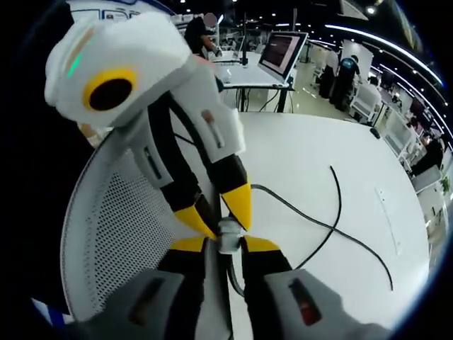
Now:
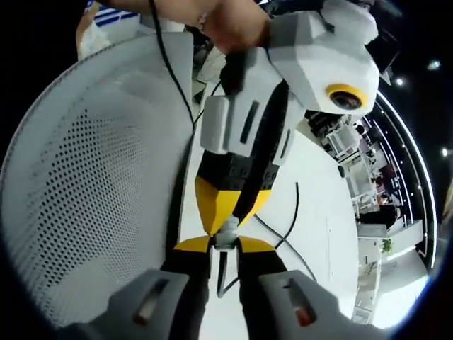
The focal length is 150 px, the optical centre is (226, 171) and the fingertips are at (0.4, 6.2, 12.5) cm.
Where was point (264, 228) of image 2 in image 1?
[309, 224]
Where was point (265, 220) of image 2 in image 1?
[309, 214]
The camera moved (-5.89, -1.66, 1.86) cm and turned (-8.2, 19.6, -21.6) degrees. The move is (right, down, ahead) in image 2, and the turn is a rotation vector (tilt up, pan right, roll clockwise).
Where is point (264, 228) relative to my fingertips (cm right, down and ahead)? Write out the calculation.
Same point in image 1: (309, 224)
Lens distortion: too large to triangulate
Depth by eye ≈ 32.9 cm
Right of the camera ≈ 8.9 cm
Down from the camera ≈ 13.5 cm
From the fingertips = (right, down, depth) - fingertips = (8.9, 13.5, 32.9) - (0.4, 6.2, 12.5) = (8.5, 7.3, 20.4) cm
Between the fingers? no
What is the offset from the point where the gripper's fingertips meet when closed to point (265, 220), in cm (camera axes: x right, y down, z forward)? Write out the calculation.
Same point in image 1: (309, 214)
Lens distortion: too large to triangulate
Depth by eye ≈ 34.2 cm
Right of the camera ≈ 9.5 cm
Down from the camera ≈ 11.9 cm
From the fingertips = (right, down, depth) - fingertips = (9.5, 11.9, 34.2) - (0.4, 6.2, 12.5) = (9.1, 5.7, 21.7) cm
Between the fingers? no
